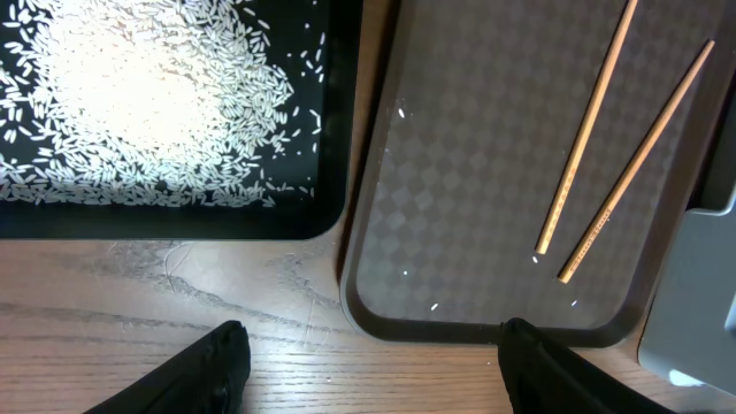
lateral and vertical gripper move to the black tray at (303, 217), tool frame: Left 4.2 cm and down 3.5 cm.
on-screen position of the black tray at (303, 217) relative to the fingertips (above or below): Above.
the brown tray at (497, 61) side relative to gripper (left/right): Right.
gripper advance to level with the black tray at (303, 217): 13.4 cm.
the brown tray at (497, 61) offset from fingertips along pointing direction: 20.4 cm.
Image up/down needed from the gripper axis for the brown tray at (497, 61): Up.
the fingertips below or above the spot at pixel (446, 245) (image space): Below.
